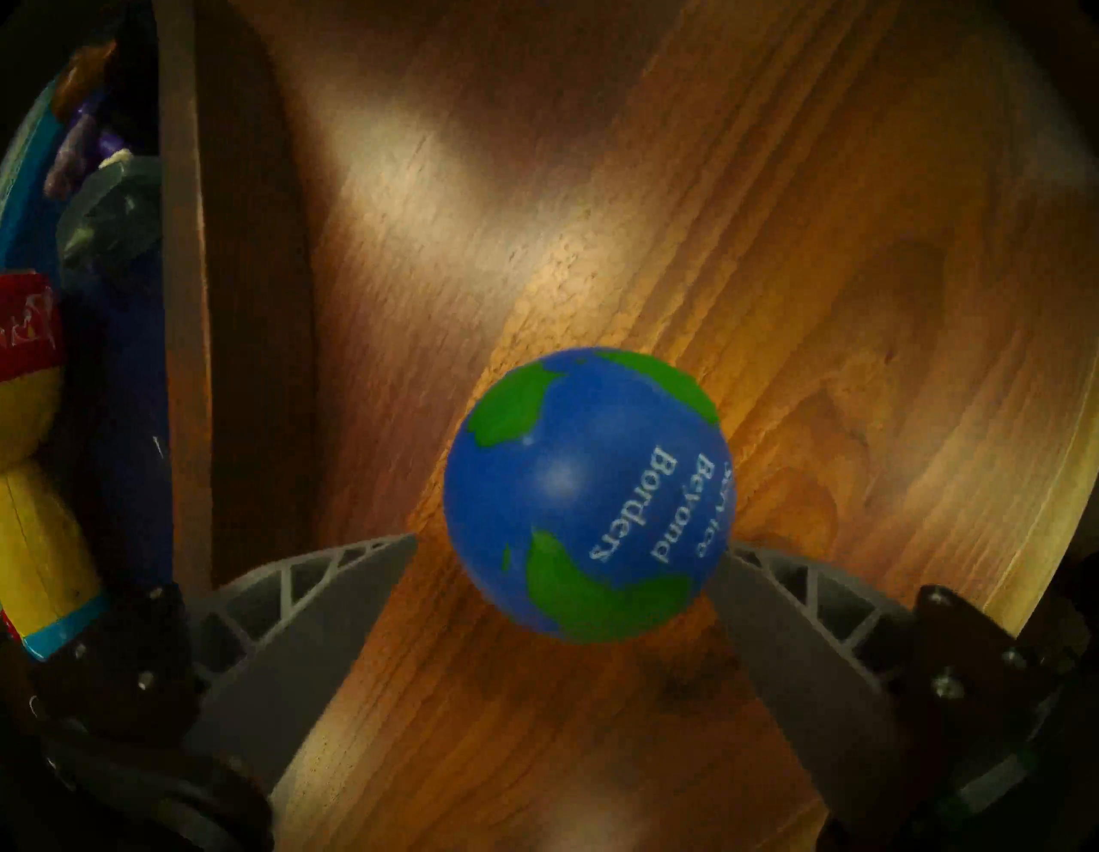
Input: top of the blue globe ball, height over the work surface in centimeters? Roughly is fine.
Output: 6cm
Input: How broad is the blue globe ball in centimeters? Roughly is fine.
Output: 6cm
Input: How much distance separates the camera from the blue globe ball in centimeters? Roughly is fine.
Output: 7cm
